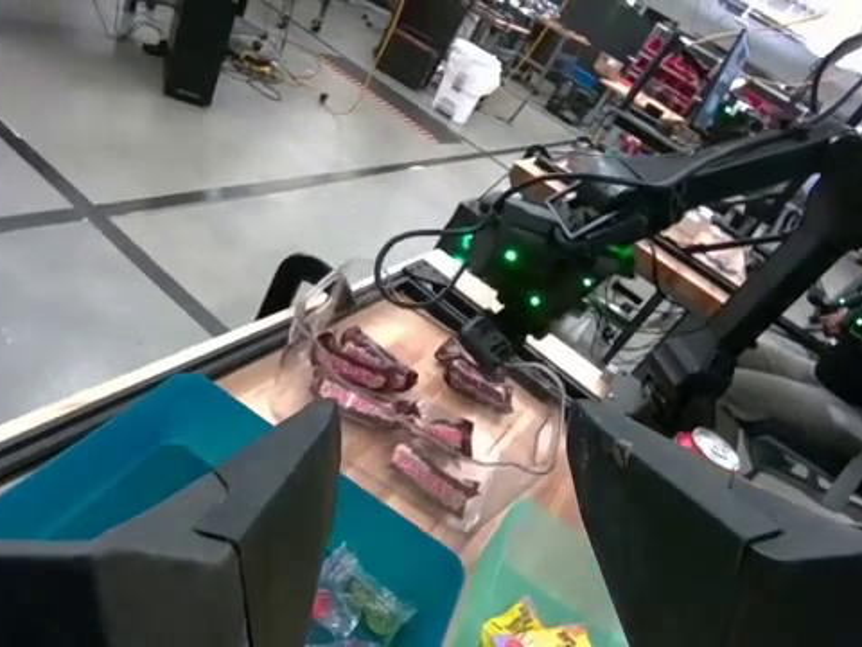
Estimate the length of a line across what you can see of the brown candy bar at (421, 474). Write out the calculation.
True size ≈ 8.2 cm
Opposite edges: (392, 459), (468, 499)
Size in the image = √((468 - 392)² + (499 - 459)²) = 86 px
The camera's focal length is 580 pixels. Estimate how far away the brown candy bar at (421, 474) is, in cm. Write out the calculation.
Depth = focal length · true size / size in the image = 580 · 8.2 / 86 = 55.3 cm
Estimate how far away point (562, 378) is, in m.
0.795
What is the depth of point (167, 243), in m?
2.127
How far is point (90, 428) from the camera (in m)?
0.421
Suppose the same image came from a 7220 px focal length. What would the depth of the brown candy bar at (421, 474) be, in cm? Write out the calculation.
Depth = focal length · true size / size in the image = 7220 · 8.2 / 86 = 688.4 cm
